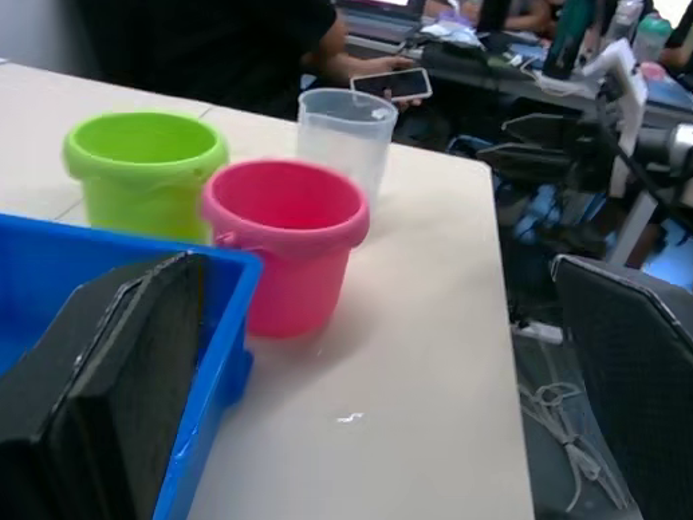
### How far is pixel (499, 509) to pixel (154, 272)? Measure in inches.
10.2 inches

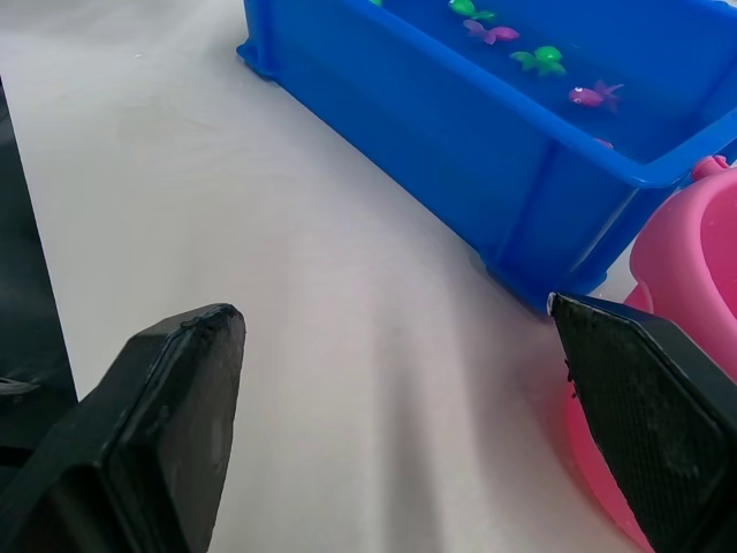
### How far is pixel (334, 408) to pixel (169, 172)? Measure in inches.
6.3 inches

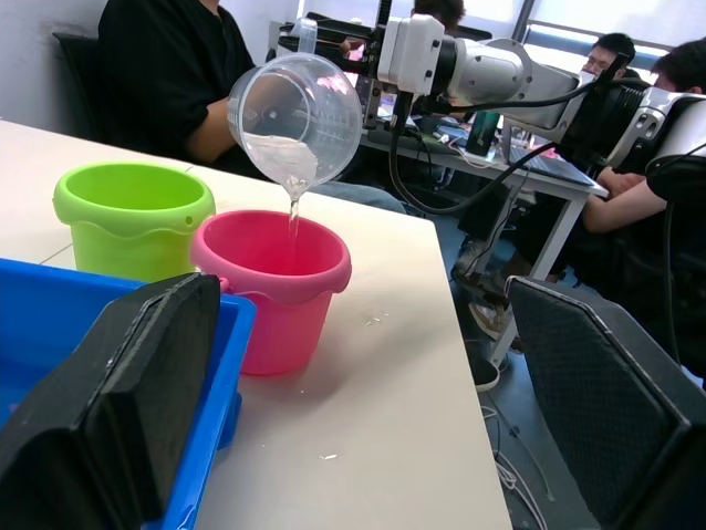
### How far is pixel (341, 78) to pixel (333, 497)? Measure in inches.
9.9 inches

